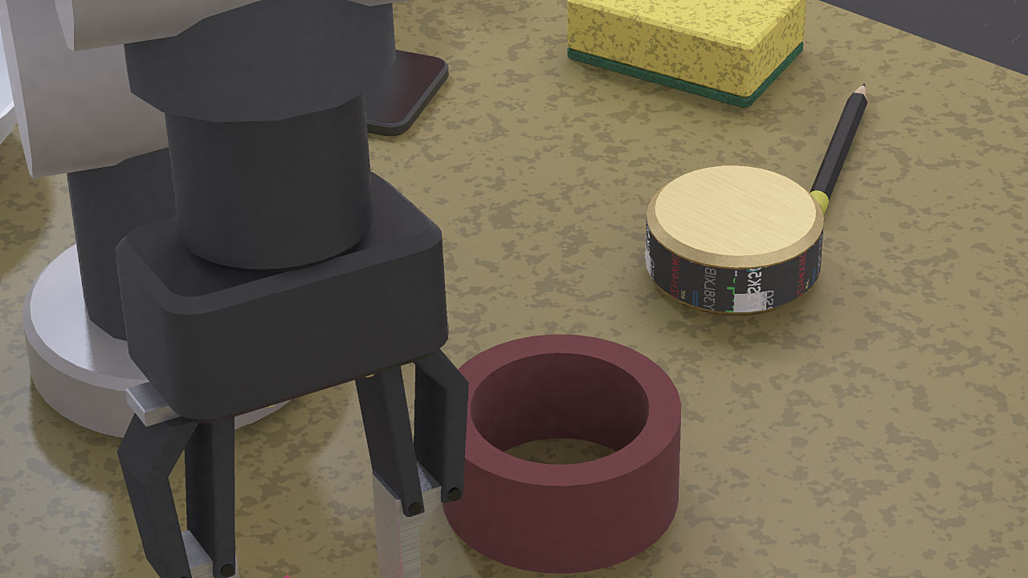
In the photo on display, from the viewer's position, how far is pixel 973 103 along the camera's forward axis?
1367 mm

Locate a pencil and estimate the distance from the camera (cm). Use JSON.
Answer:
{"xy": [838, 147], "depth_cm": 131.6}

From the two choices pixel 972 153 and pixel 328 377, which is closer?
pixel 328 377

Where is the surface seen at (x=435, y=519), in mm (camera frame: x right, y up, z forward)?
(-34, -99, 1100)

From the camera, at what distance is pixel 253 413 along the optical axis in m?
1.15

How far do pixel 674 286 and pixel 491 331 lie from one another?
0.295 feet

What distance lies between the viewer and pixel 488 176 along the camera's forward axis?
1.32m

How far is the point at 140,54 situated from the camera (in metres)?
0.74

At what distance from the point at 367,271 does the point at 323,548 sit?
1.076 feet

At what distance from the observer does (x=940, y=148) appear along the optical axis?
4.370 ft

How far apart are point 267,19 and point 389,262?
0.10 m

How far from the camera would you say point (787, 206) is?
122.8cm

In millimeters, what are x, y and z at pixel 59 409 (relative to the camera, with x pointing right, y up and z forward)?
(-205, -55, 1155)

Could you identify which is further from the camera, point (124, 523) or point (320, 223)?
point (124, 523)

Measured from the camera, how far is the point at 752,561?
3.528 feet

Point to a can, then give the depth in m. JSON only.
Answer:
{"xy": [734, 240], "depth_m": 1.206}

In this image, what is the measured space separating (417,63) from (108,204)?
32.5cm

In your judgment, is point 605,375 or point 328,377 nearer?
point 328,377

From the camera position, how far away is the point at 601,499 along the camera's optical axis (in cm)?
105.1
